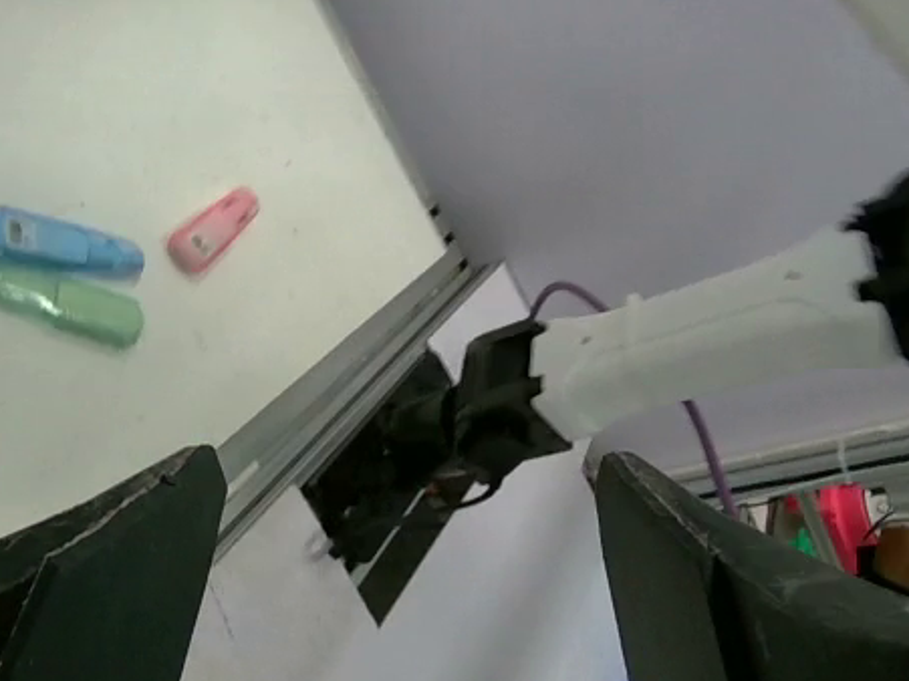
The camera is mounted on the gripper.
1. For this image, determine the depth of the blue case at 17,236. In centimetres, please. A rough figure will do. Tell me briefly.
38 cm, roughly.
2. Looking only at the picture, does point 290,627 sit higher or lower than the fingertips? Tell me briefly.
Point 290,627 is lower in the picture.
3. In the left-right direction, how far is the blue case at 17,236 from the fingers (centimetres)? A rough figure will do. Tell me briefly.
Maybe 20 cm left.
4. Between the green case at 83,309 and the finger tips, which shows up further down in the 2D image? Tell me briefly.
The finger tips are further down in the 2D image.
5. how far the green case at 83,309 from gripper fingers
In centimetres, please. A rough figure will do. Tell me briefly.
Looks like 31 cm.
